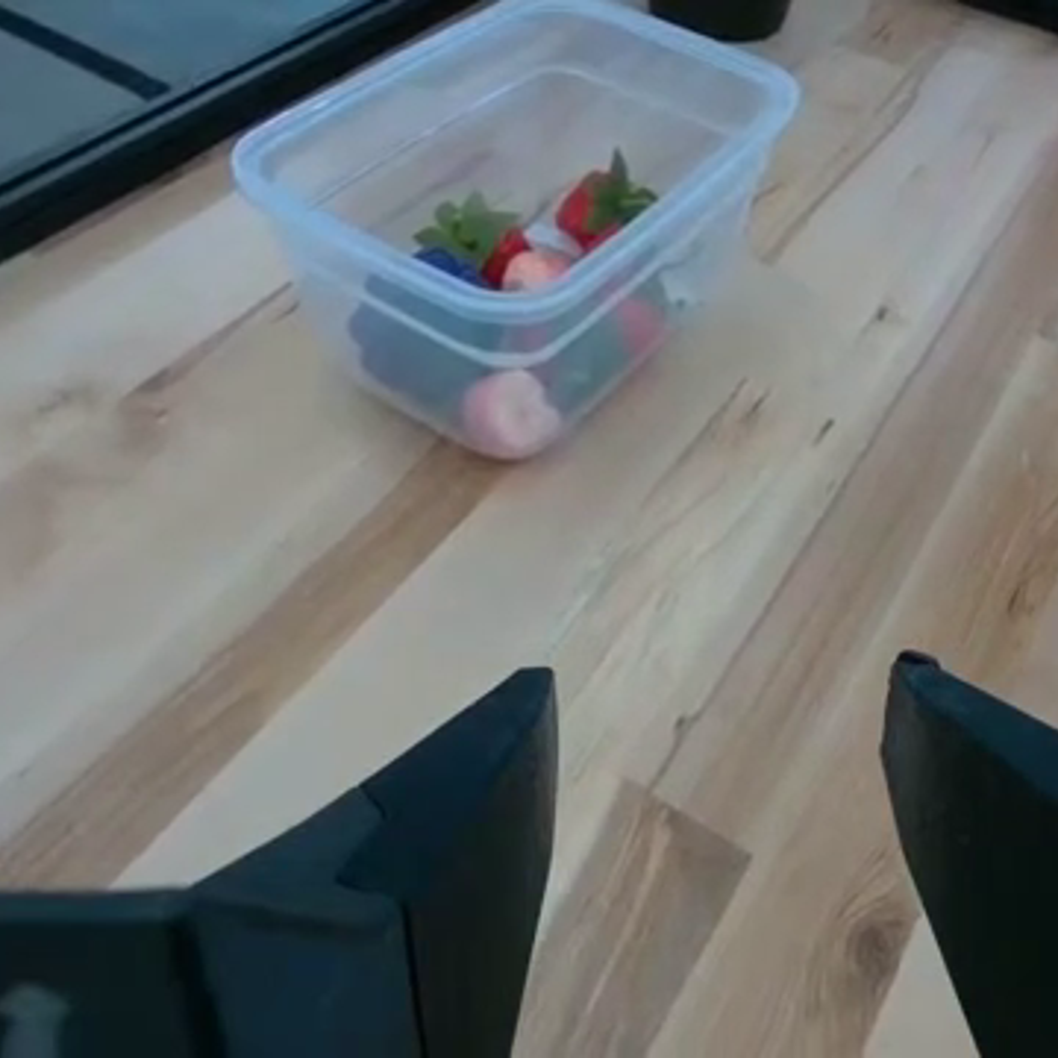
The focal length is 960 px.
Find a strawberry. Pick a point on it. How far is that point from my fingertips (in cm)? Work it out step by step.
Where the fingertips would meet: at (714, 706), depth ≈ 11.0 cm
Strawberry: at (606, 201), depth ≈ 38.2 cm
Forward = object depth - fingertip depth = 38.2 - 11.0 = 27.2 cm
Right of the fingertips ≈ -1.8 cm
Down from the fingertips ≈ -15.5 cm
Distance = √(forward² + right² + down²) = √(27.2² + (-1.8)² + (-15.5)²) = 31.4 cm
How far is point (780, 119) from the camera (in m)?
0.321
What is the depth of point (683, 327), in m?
0.376
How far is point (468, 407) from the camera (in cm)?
29.6
